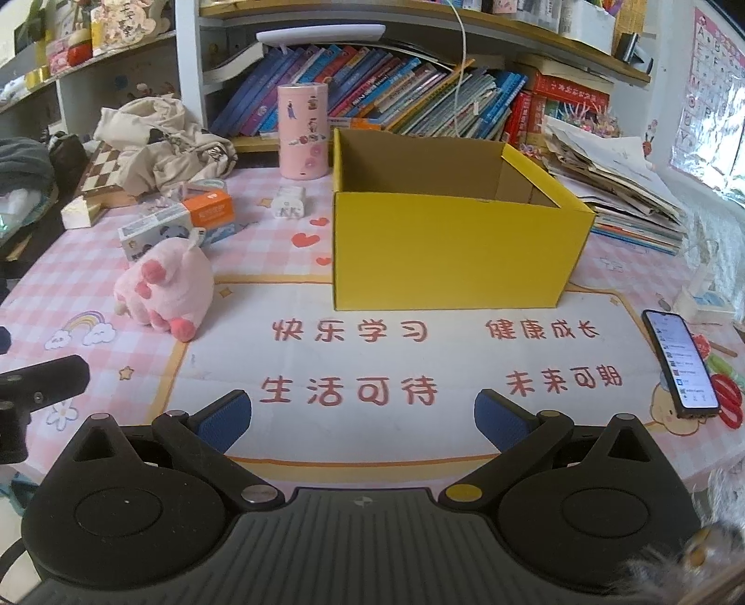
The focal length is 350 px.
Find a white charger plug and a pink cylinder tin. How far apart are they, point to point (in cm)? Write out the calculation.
White charger plug: pixel (290, 205), depth ≈ 44.8 cm
Pink cylinder tin: pixel (304, 131), depth ≈ 50.5 cm
Gap across the image ≈ 14.6 cm
Depth gap = 50.5 - 44.8 = 5.7 cm
Distance = √(gap across the image² + depth gap²) = √(14.6² + 5.7²) = 15.7 cm
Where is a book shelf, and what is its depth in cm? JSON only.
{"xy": [419, 100], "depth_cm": 59.5}
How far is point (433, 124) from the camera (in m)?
0.63
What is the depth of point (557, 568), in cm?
3.4
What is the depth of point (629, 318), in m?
0.34
